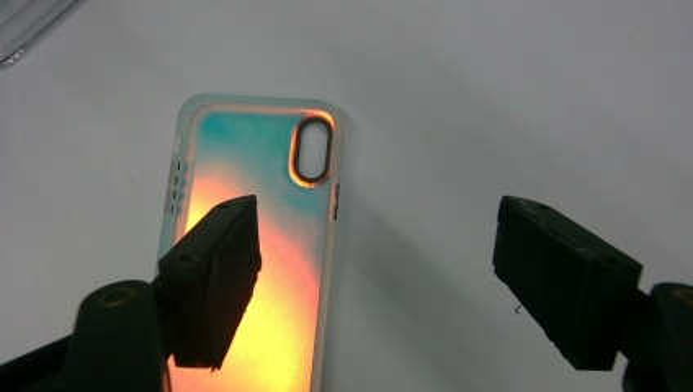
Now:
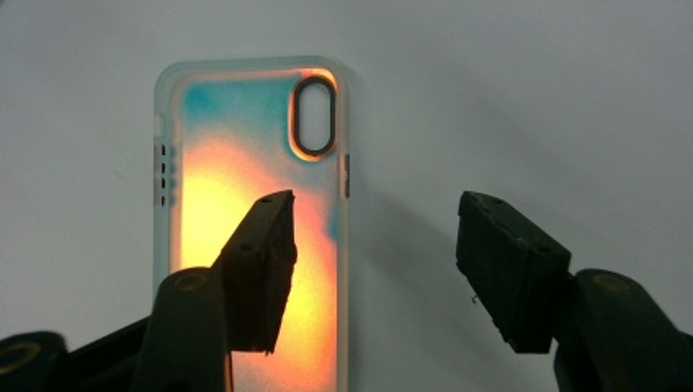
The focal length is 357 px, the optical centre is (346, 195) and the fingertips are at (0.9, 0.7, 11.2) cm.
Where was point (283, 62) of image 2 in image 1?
[290, 103]
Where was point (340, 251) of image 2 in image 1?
[324, 267]
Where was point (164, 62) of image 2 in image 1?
[189, 92]
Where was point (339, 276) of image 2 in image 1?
[321, 290]
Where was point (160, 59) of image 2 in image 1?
[185, 89]
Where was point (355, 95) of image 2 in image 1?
[349, 135]
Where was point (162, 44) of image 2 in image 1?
[189, 77]
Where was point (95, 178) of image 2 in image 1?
[113, 185]
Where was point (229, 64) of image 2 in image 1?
[245, 99]
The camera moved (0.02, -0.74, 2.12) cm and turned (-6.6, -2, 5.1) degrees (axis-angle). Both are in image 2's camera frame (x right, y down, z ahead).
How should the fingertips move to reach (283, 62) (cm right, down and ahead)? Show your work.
Match in image 1: (290, 103)
Lens distortion: small
Without the rotation = (290, 103) rotated by (6.6, 2, -5.1) degrees = (291, 63)
Shift in x = 291 - 283 = 8 px, too small to triangulate
Depth ≈ 13.9 cm
Right of the camera = (x - centre x) · depth / focal length = (283 - 346) · 13.9 / 357 = -2.5 cm
Down from the camera = (y - centre y) · depth / focal length = (62 - 195) · 13.9 / 357 = -5.2 cm
Offset = (right, down, depth) - fingertips = (-2.5, -5.2, 13.9) - (0.9, 0.7, 11.2) = (-3.4, -5.9, 2.7) cm
Between the fingers? no
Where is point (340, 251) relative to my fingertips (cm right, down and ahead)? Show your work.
Match in image 1: (324, 267)
Lens distortion: small
Without the rotation = (324, 267) rotated by (6.6, 2, -5.1) degrees = (341, 226)
Shift in y = 226 - 251 = -25 px
Pixels from centre = 226 - 195 = 31 px
Depth = (focal length · move down - pixels from centre · move ahead) / shift = (357 · (-0.74) - 31 · 2.12) / (-25) = (-264.18 - 65.72) / (-25) = -329.9 / (-25) = 13.2 cm
Right of the camera = (x - centre x) · depth / focal length = (340 - 346) · 13.2 / 357 = -0.2 cm
Down from the camera = (y - centre y) · depth / focal length = (251 - 195) · 13.2 / 357 = 2.1 cm
Offset = (right, down, depth) - fingertips = (-0.2, 2.1, 13.2) - (0.9, 0.7, 11.2) = (-1.1, 1.4, 2.0) cm
Between the fingers? no
